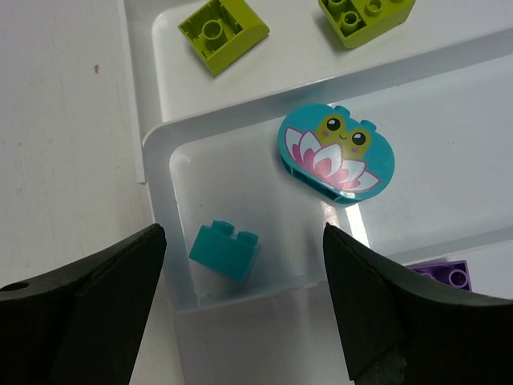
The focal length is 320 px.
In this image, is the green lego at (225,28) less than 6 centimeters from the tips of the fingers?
No.
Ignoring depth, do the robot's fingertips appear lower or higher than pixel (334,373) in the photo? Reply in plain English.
In the photo, the robot's fingertips appear higher than pixel (334,373).
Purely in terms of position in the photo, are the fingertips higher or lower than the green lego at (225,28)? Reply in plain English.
In the photo, the fingertips appear lower than the green lego at (225,28).
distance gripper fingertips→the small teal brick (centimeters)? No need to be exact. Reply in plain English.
2 centimeters away.
